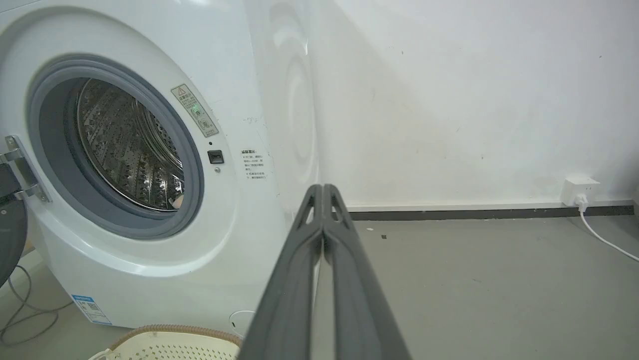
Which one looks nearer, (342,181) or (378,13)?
(378,13)

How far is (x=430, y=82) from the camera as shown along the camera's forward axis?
758 millimetres

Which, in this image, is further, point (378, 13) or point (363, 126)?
point (363, 126)

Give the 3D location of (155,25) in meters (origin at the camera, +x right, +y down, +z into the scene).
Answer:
(-0.203, -0.192, 0.299)

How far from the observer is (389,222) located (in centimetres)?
97.4

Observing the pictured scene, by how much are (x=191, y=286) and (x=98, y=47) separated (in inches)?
17.87

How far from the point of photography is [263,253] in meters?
0.44

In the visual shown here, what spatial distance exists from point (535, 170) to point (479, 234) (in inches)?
11.77

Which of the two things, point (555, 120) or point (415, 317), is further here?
point (555, 120)

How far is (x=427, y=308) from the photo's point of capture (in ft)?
2.09

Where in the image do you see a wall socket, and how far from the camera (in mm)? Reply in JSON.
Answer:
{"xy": [579, 190], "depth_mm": 801}

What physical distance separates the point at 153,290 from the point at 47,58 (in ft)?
1.56

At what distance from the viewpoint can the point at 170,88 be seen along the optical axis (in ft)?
1.15

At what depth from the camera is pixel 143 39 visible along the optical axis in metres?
0.32

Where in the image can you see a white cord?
(604, 242)

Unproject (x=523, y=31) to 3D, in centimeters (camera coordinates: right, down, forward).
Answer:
(59.1, -42.0, 66.7)

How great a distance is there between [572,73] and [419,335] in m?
0.88

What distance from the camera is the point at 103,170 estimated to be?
561mm

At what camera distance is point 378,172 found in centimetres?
90.6
